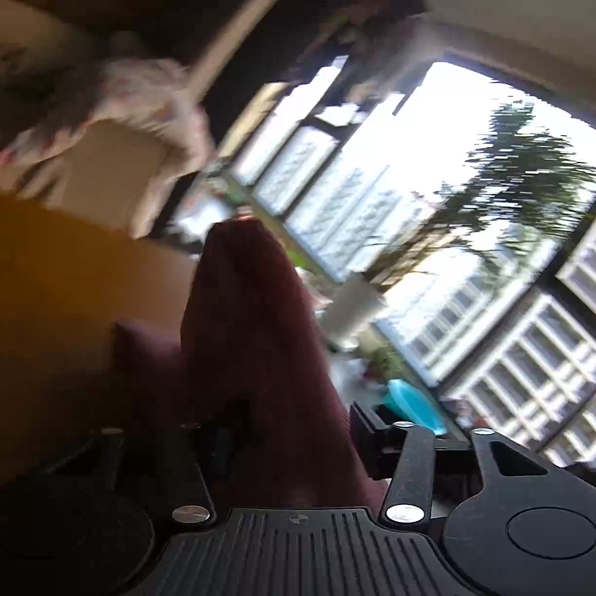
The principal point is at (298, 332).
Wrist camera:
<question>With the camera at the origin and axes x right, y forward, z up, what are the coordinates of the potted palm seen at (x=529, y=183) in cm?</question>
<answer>(126.1, 156.0, 74.9)</answer>
